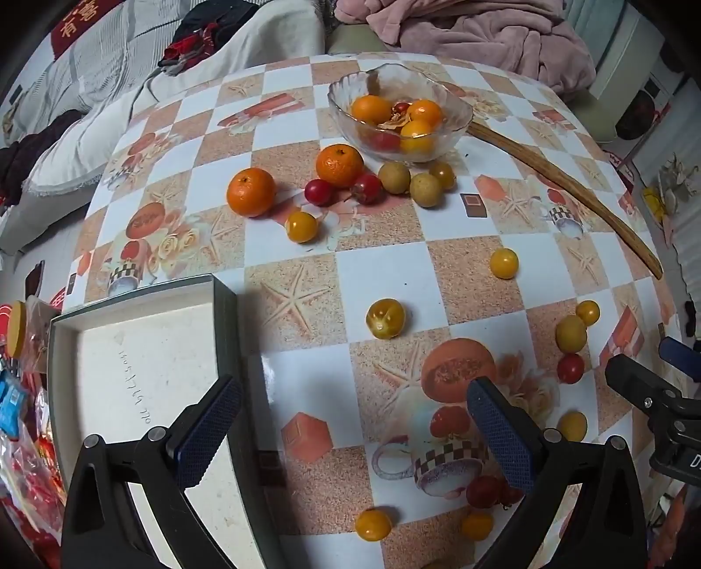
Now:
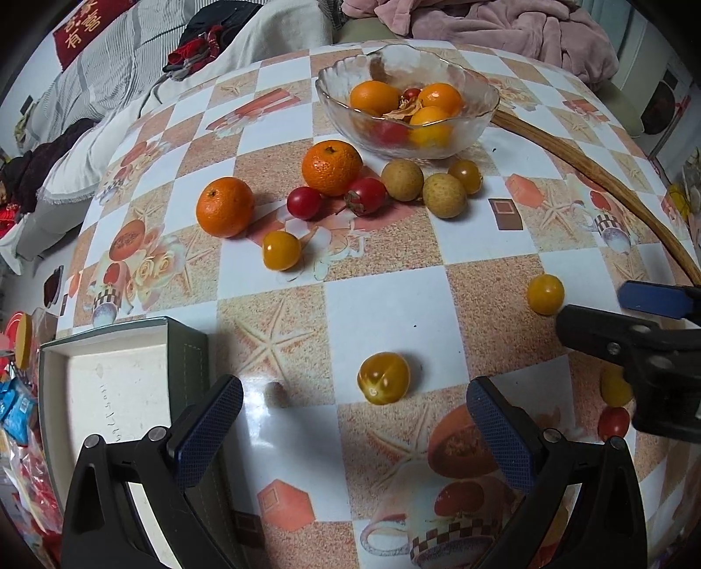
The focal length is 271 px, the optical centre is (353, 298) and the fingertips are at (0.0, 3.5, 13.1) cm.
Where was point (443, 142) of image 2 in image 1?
[426, 149]
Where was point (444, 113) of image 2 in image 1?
[428, 125]
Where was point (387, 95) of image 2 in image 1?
[383, 108]
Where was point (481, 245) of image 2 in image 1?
[454, 228]
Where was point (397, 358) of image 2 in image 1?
[396, 302]
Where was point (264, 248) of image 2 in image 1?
[289, 224]
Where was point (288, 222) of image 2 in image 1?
[303, 206]
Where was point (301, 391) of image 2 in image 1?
[320, 334]
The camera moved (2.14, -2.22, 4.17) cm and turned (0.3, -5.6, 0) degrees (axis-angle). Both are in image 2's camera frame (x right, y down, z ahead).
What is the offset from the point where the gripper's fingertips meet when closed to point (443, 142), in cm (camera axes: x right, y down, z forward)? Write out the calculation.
Same point in image 1: (426, 149)
Lens distortion: large, but it has little effect on this depth
With the camera's turn undone = (426, 149) rotated by (-0.3, 5.6, 0) degrees = (455, 146)
Parallax in x = 455 - 443 = 12 px
Pixels from centre = 455 - 353 = 102 px
Depth = (focal length * move right - pixels from centre * move ahead) / parallax = (271 * 2.14 - 102 * 4.17) / 12 = (579.94 - 425.34) / 12 = 154.6 / 12 = 12.9 cm
Right of the camera ≈ 5.1 cm
Down from the camera ≈ -8.9 cm
Offset = (right, down, depth) - fingertips = (5.1, -8.9, 12.9) - (0.0, 3.5, 13.1) = (5.1, -12.4, -0.2) cm
Would closing now pinch that exact spot? no
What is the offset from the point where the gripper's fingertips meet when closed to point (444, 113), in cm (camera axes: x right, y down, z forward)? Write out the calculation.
Same point in image 1: (428, 125)
Lens distortion: too large to triangulate
Estimated depth ≈ 13.8 cm
Right of the camera ≈ 5.9 cm
Down from the camera ≈ -12.1 cm
Offset = (right, down, depth) - fingertips = (5.9, -12.1, 13.8) - (0.0, 3.5, 13.1) = (5.9, -15.6, 0.7) cm
Would closing now pinch that exact spot? no
